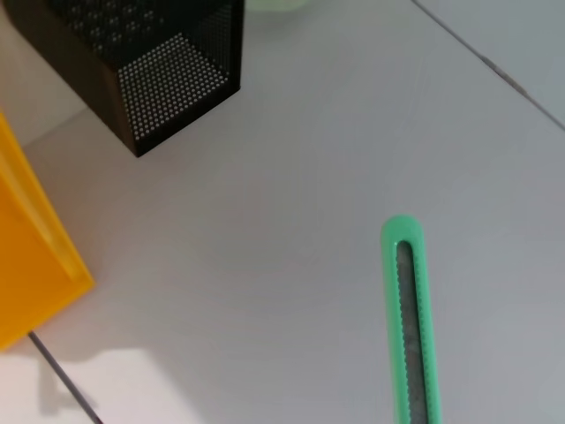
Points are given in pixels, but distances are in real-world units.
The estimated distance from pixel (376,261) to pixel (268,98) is 152mm.
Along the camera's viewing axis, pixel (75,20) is 221mm out.
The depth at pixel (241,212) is 377mm.
